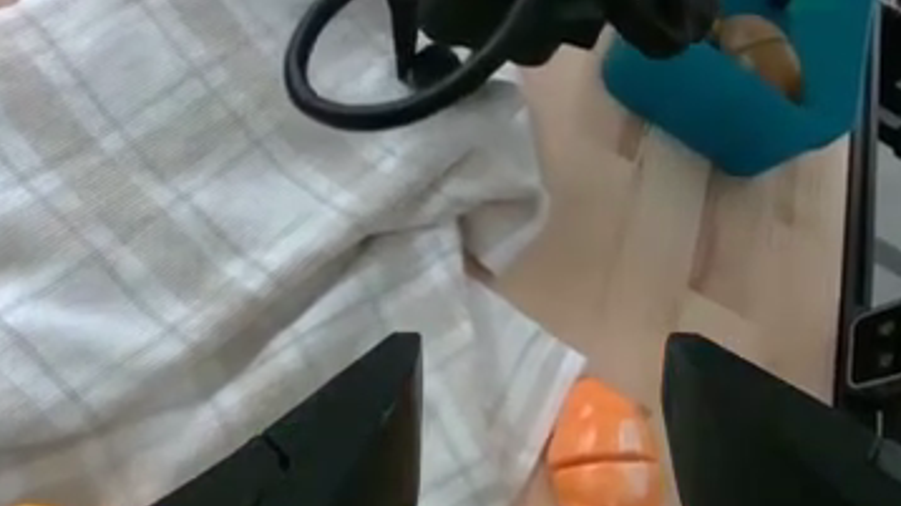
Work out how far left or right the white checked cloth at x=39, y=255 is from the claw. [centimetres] left 16.0 centimeters
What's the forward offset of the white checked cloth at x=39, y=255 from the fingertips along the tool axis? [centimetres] 15.7 centimeters
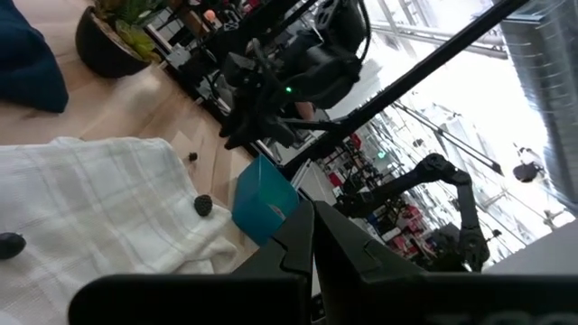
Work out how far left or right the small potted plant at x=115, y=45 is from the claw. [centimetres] left 25.6 centimeters
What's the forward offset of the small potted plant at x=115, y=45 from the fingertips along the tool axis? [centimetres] 33.8 centimeters
